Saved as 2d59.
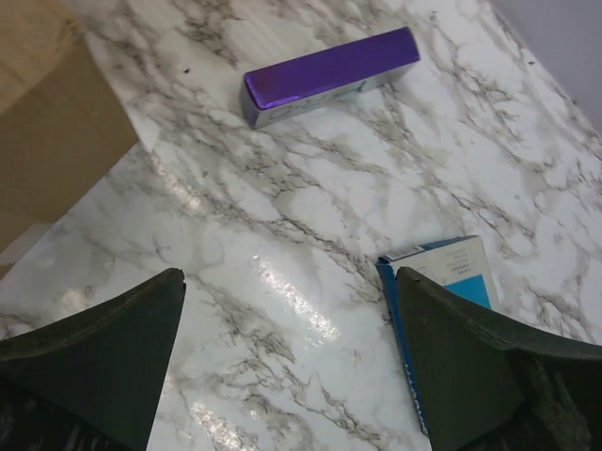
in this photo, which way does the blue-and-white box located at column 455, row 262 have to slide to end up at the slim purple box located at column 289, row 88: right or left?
left
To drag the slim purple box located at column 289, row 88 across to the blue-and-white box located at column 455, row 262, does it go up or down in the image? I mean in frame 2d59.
down
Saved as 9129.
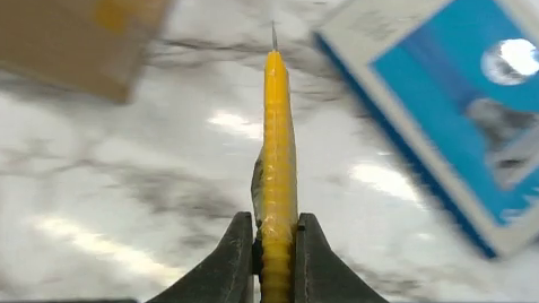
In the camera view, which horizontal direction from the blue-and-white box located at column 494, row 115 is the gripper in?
left
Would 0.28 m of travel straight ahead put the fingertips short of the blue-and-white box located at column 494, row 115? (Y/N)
N
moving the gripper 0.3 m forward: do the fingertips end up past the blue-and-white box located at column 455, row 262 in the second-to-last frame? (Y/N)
Y
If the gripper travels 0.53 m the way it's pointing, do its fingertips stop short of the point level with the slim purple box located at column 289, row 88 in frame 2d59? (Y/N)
N
